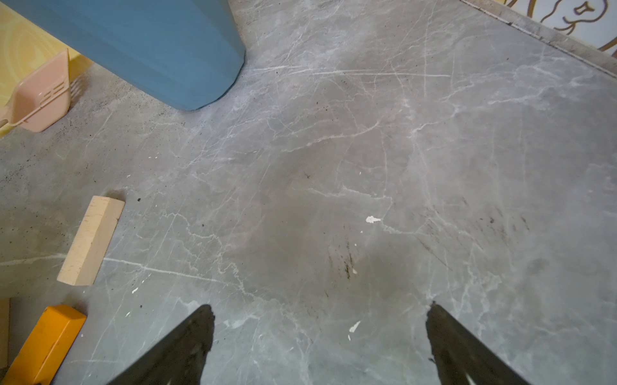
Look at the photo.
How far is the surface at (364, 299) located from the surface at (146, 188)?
0.231 m
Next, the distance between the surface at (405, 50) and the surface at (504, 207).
0.147 m
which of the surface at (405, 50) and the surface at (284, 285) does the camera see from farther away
the surface at (405, 50)
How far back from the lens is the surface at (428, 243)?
0.146 m
